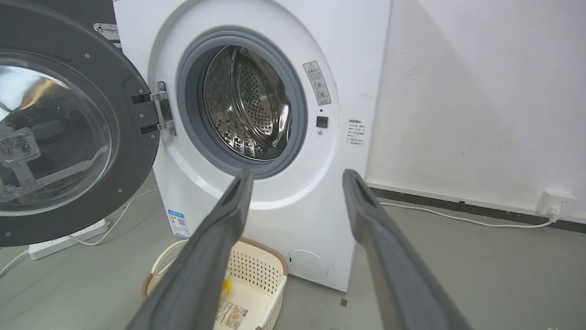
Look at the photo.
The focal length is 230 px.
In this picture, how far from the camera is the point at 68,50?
About 15.7 inches.
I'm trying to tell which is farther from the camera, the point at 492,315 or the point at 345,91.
The point at 492,315.
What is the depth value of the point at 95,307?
About 22.8 inches.
